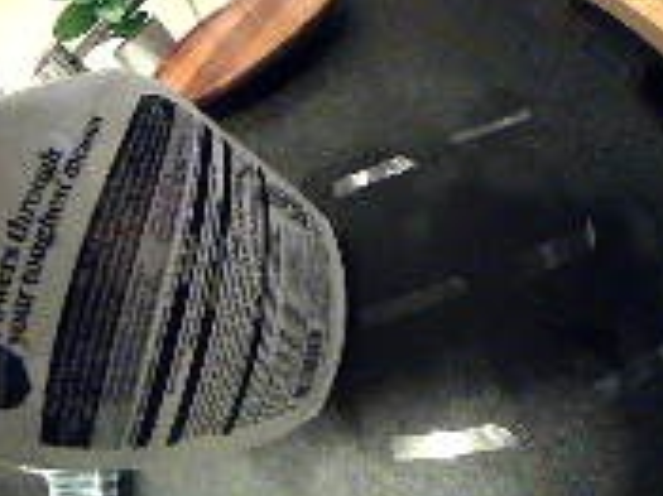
What depth would a depth sensor at the camera report for pixel [323, 9] (mm)? A rough figure will do. Format: JSON
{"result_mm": 190}
Figure out the depth difference between pixel [399, 145] and the closer pixel [585, 176]
I need it in mm. A rough figure will do. Format: JSON
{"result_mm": 49}
Identify the one closer to the camera: pixel [517, 229] or pixel [373, 168]. Format: JSON
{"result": "pixel [517, 229]"}
Let me know the depth of pixel [282, 130]. I need it in mm. A rough figure will do. Format: JSON
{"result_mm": 204}
How distant is pixel [585, 176] from pixel [517, 229] (mm)? A rough figure will do. Format: JSON
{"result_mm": 50}
what is distance of pixel [422, 301] to the camera
I need it in mm. A rough figure will do. Format: JSON
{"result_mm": 126}
how far between pixel [373, 168] and pixel [323, 9]
I need it in mm. A rough figure will do. Format: JSON
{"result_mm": 161}
